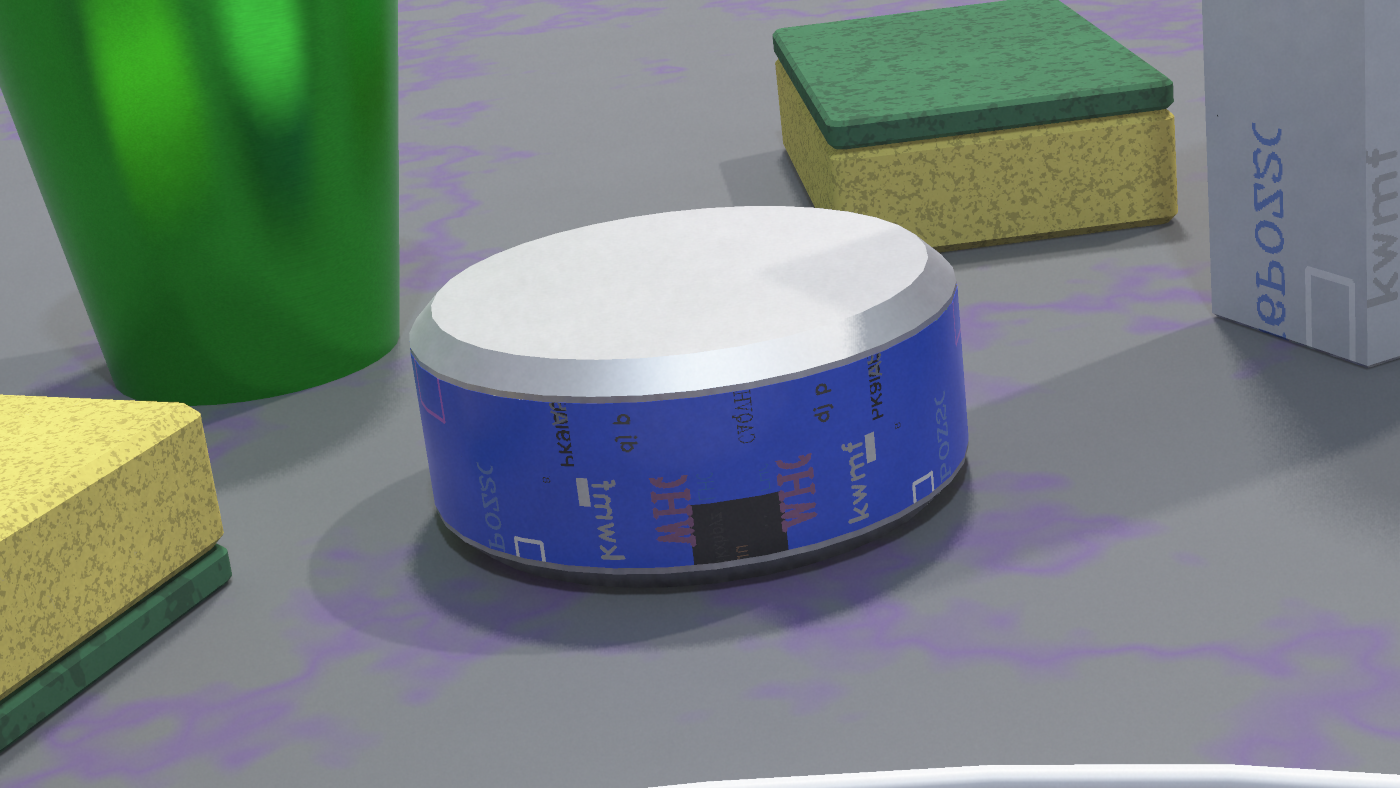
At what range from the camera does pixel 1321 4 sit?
35.8 centimetres

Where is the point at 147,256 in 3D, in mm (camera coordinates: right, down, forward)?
(-101, -25, 405)

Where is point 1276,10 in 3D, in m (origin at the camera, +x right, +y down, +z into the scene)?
(0.096, -0.064, 0.368)

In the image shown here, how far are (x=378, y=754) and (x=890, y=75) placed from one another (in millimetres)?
248

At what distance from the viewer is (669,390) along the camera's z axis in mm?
304

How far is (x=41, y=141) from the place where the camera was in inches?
15.90

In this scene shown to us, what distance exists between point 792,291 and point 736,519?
0.04m

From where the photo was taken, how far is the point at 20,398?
1.114ft

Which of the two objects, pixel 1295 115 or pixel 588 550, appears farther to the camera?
pixel 1295 115

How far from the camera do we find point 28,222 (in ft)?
1.89

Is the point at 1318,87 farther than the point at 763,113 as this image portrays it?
No

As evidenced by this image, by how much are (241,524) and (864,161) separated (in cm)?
15.7

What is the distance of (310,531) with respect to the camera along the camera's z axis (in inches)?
13.93

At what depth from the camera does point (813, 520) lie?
31.4 centimetres

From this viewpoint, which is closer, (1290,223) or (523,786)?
(523,786)

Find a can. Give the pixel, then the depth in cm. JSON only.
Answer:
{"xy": [692, 394], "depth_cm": 30.4}

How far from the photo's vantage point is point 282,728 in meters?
0.29

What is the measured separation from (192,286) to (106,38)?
48 millimetres
